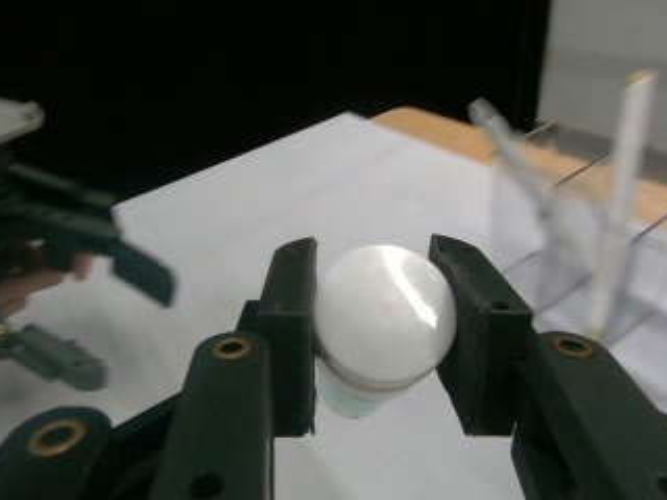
<question>Compare the white stick near (622, 207) with the surface at (230, 342): which one is closer to the camera?</question>
<answer>The surface at (230, 342).</answer>
<question>Compare the surface at (30, 71) with the rounded white cap near (384, 313): which one is closer to the camera?</question>
<answer>The rounded white cap near (384, 313).</answer>
<question>Compare the surface at (255, 159) with the surface at (286, 394): which one is closer to the camera?</question>
<answer>The surface at (286, 394).</answer>
<question>Compare the surface at (332, 178) with the surface at (126, 417): which one is closer to the camera?</question>
<answer>The surface at (126, 417).</answer>
<question>Estimate the camera's range to the surface at (192, 132).</question>
<answer>959 millimetres.</answer>
<question>How much distance lies between the rounded white cap near (384, 313) and the white stick near (622, 207), point to point?</question>
<answer>218 millimetres.</answer>
<question>What is the true 3D distance from the surface at (332, 178) to the surface at (286, 394)?</question>
<answer>413 millimetres.</answer>
